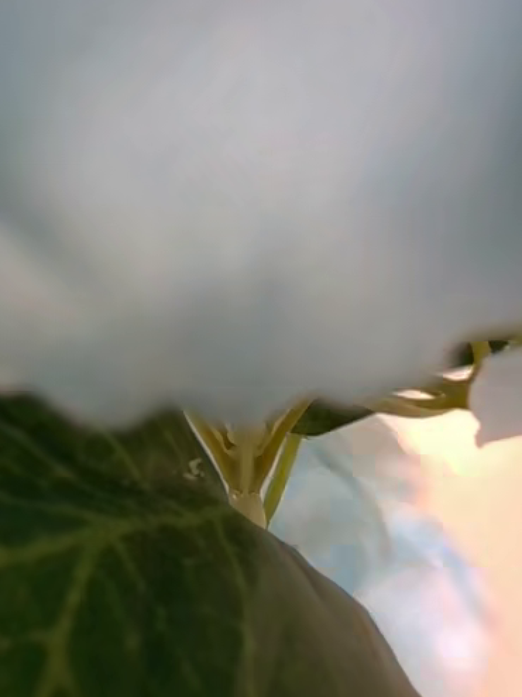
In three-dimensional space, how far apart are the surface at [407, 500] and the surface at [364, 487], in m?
Approx. 0.016 m.
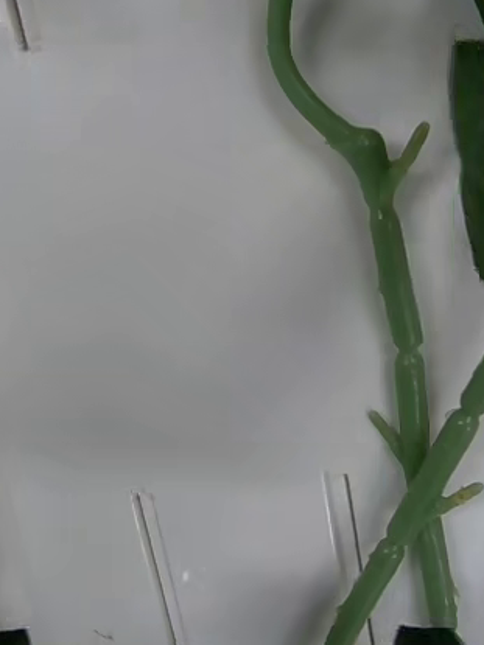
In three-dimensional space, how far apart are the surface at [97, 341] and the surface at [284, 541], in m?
Approx. 0.072 m.
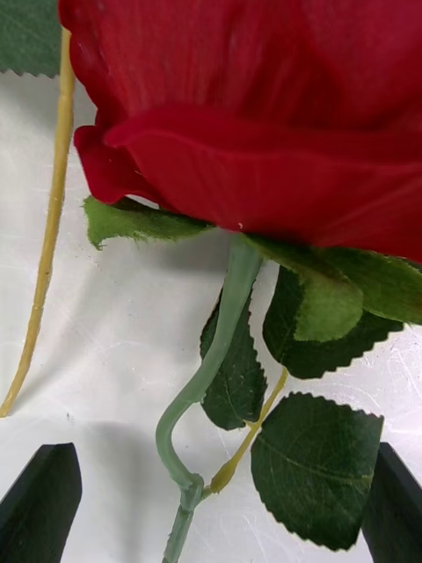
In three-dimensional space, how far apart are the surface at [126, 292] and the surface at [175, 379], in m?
Approx. 0.034 m.
